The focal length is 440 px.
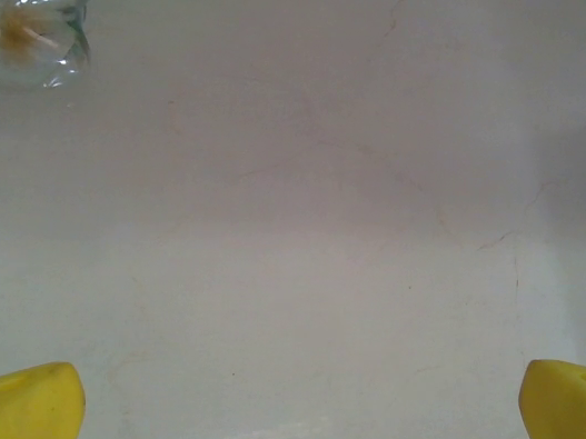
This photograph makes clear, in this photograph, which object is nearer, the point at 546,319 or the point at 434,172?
the point at 434,172

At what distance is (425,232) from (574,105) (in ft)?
0.615

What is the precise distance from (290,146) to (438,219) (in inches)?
4.19

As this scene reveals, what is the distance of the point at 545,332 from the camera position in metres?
0.308

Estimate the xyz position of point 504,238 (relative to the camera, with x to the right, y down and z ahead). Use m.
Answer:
(0.142, 0.013, 0.292)

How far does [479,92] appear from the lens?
0.287 m

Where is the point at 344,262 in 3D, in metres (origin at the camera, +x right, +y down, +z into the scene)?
(0.027, 0.023, 0.231)

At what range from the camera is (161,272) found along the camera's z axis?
7.40 inches

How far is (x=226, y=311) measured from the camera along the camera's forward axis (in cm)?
20.1

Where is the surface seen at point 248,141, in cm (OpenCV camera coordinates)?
(-2.1, -3.7, 20.9)

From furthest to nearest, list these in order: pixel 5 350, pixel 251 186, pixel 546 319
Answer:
pixel 546 319 > pixel 251 186 > pixel 5 350

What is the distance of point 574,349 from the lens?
12.71 inches

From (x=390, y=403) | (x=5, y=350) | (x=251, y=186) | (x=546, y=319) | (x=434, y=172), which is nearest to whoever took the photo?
(x=5, y=350)

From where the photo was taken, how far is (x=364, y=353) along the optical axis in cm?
23.5

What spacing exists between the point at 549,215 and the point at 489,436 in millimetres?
159

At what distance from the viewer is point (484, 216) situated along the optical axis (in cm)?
28.3

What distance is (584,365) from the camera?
1.076 ft

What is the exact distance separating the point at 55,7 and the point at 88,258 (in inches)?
3.99

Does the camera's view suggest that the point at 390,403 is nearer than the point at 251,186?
No

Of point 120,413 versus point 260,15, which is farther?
point 260,15

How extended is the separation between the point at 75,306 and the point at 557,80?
0.354 metres

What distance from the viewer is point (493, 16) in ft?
0.974

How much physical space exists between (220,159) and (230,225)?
0.101 feet
